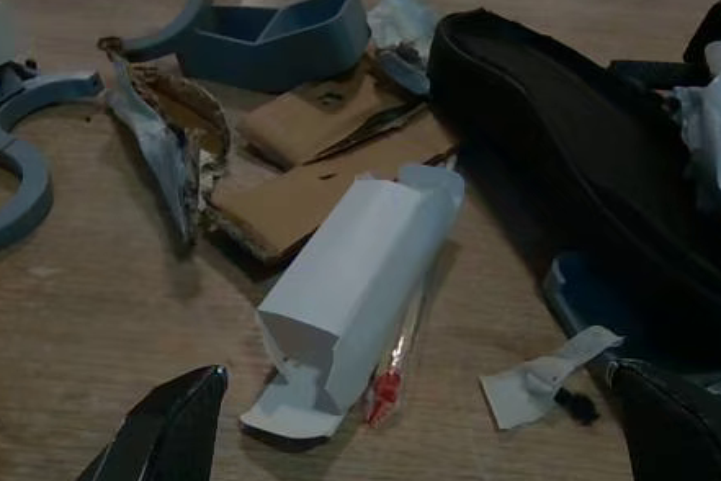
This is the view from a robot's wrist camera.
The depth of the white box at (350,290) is 8 inches.
